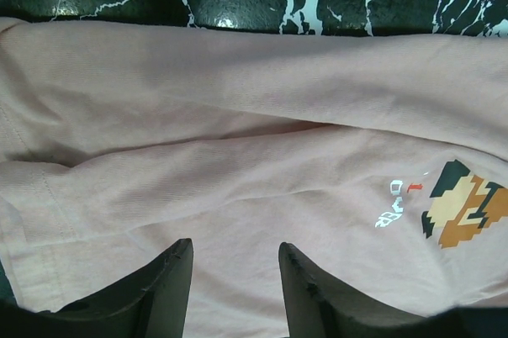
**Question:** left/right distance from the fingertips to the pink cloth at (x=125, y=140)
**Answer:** Around 2.4 in left.

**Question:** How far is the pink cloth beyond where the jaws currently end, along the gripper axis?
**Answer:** Something like 2.3 in.

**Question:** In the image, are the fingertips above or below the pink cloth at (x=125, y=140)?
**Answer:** In the image, the fingertips are below the pink cloth at (x=125, y=140).

